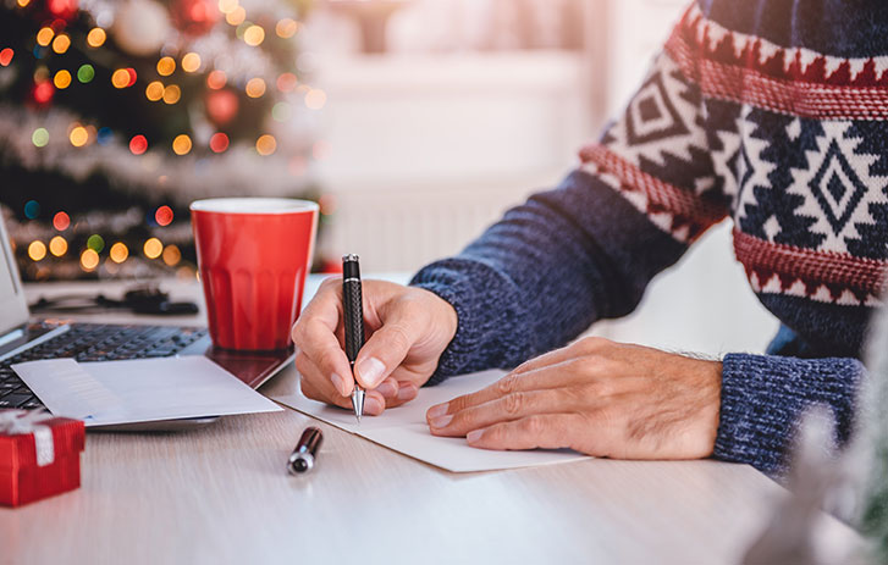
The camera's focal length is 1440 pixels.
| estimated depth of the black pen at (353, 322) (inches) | 37 |
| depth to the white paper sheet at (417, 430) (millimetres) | 887 |
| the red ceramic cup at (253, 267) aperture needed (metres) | 0.08 |
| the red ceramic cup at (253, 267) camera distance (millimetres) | 1059 |
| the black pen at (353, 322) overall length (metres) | 0.11 |
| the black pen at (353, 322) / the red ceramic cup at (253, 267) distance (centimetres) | 15 |
